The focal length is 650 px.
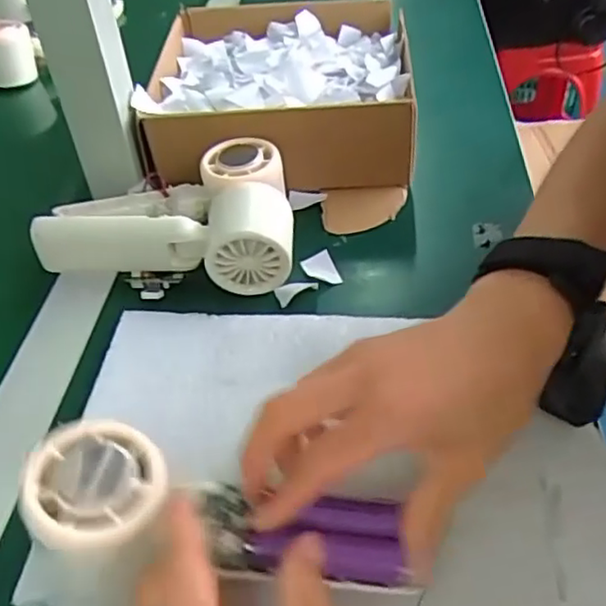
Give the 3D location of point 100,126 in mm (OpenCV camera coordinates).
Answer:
(-144, -126, 461)

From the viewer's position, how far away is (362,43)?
599mm

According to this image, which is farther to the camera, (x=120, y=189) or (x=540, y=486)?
(x=120, y=189)

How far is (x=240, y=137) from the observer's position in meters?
0.47

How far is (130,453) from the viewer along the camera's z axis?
27.6 centimetres

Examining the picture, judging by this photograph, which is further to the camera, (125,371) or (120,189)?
(120,189)

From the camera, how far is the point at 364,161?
485 mm

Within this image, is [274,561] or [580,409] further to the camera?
[580,409]

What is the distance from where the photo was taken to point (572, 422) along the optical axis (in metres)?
0.33

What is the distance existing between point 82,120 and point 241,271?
166 mm

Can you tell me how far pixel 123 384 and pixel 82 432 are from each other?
8.3 cm

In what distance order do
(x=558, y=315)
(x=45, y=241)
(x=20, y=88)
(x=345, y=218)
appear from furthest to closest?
(x=20, y=88)
(x=345, y=218)
(x=45, y=241)
(x=558, y=315)

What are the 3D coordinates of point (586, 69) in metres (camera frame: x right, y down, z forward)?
(0.618, -0.510, 1.407)

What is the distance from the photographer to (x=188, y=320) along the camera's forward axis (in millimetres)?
401

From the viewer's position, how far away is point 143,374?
370mm

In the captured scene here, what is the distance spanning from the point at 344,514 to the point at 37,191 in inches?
23.44

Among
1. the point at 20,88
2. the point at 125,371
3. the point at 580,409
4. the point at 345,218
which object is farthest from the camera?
the point at 20,88

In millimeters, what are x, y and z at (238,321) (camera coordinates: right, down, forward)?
(-40, 11, 397)

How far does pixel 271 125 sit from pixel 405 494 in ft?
0.90

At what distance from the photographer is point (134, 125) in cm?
47.2

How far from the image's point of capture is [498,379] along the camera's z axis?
27.9cm

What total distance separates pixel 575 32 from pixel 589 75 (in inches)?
4.64
